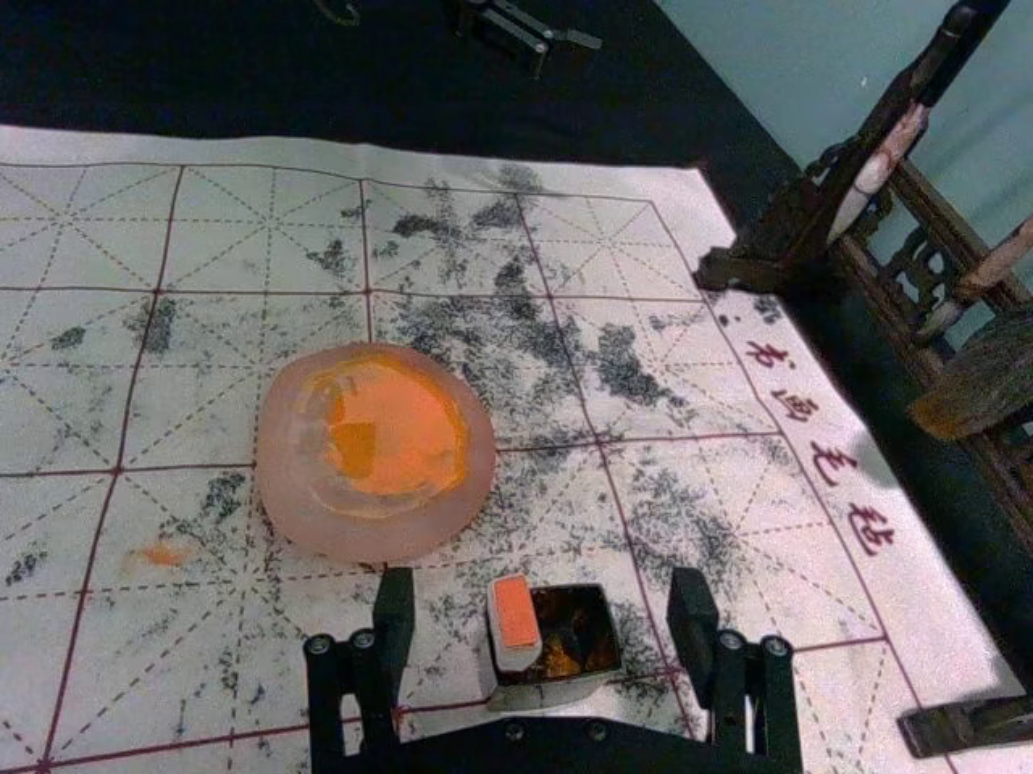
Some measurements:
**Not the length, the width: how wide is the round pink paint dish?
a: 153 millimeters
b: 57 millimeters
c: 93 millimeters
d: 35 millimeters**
c: 93 millimeters

